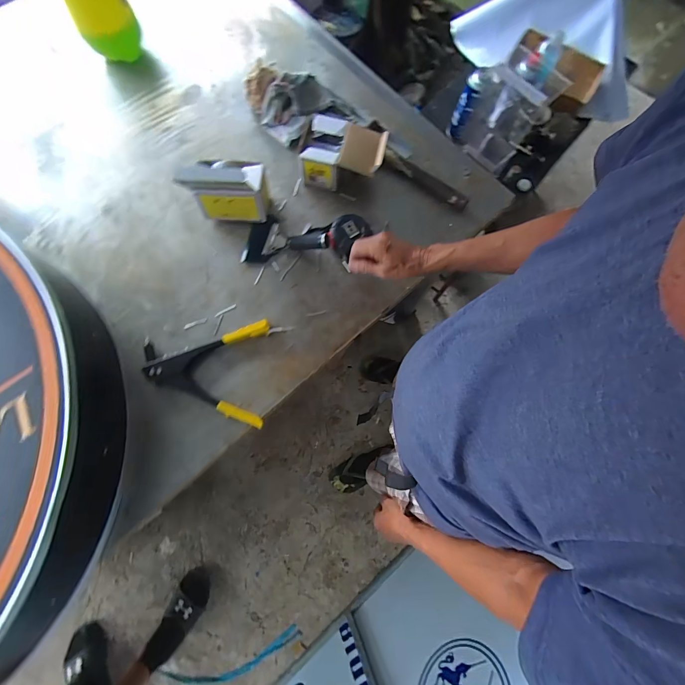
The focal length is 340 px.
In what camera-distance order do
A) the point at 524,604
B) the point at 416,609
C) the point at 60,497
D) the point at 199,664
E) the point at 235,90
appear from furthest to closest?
the point at 199,664 → the point at 416,609 → the point at 235,90 → the point at 60,497 → the point at 524,604

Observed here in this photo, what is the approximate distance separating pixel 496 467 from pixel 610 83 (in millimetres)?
1438

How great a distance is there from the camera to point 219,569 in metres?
1.234

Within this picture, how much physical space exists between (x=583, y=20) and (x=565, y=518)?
4.898ft

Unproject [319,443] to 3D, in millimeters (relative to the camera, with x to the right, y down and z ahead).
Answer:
(-90, 391, 1329)

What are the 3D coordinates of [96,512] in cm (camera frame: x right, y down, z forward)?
(-46.6, 32.2, 64.9)

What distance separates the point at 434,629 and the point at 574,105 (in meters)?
1.582

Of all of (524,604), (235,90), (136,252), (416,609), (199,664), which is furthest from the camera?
(199,664)

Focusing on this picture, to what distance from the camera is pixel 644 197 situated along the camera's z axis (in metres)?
0.206

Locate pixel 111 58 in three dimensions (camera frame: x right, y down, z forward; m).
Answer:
(-0.564, -0.692, 0.836)

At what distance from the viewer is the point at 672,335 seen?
16.1cm

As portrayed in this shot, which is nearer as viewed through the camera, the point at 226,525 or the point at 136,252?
the point at 136,252

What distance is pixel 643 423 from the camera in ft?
0.556

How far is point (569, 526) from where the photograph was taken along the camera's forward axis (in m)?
0.213

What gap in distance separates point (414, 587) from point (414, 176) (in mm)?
1178

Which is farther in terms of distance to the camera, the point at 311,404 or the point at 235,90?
the point at 311,404

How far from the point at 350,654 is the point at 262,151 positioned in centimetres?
144.2

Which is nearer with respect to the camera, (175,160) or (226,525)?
(175,160)

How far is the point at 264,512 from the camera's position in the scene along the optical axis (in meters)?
1.266

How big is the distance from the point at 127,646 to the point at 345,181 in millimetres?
1582

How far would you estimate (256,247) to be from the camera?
717 mm

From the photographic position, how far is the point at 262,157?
2.546ft

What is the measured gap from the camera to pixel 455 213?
75.9 centimetres
